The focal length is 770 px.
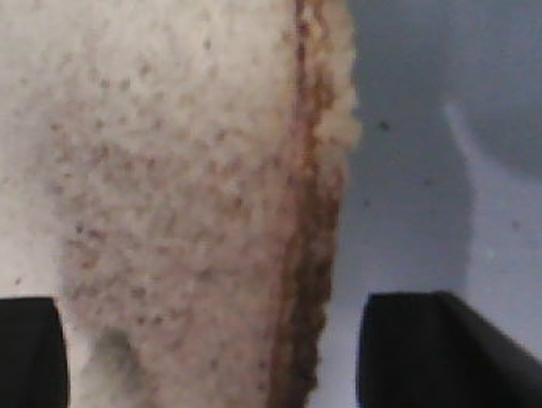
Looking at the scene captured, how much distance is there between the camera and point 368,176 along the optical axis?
0.145 metres

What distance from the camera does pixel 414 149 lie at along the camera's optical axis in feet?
0.459

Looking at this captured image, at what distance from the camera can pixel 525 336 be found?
5.34 inches

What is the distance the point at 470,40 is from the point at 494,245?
0.035 meters

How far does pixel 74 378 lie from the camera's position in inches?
5.59

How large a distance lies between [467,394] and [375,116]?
2.38 inches

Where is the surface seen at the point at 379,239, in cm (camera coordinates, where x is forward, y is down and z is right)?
(14.6, 0.6, 2.0)

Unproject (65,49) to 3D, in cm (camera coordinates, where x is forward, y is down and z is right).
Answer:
(13.3, -2.7, -3.6)

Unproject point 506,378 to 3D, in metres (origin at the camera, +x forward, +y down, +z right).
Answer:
(0.091, 0.019, 0.026)

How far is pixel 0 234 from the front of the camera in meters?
0.154

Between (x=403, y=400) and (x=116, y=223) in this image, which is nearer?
(x=403, y=400)

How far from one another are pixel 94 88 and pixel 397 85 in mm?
54

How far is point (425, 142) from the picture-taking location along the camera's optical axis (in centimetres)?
13.9

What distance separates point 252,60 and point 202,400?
5.4 centimetres

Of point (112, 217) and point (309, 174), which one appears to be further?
point (112, 217)

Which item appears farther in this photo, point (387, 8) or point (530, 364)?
point (387, 8)

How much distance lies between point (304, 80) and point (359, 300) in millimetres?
58

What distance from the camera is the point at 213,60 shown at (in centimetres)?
11.4

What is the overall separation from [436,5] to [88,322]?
0.082 metres

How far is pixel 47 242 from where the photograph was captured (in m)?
0.144

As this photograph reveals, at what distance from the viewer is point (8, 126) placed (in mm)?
147
